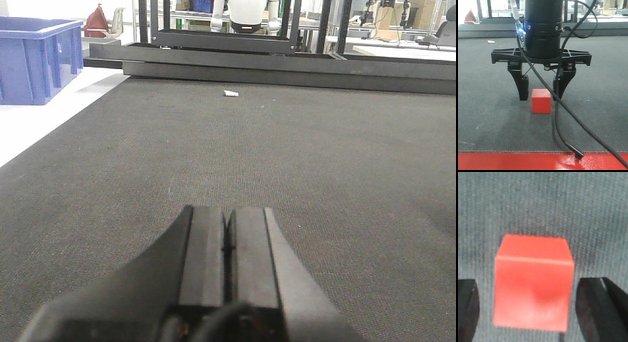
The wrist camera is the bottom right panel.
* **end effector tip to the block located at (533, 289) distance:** 1.6 cm
